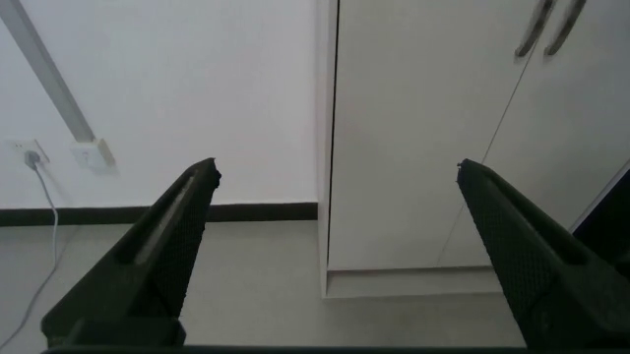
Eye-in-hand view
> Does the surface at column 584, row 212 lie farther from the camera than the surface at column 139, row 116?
no
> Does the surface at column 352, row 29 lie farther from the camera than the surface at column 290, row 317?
no
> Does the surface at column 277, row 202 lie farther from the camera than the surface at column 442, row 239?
yes
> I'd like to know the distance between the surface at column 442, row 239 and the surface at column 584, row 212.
28.0cm
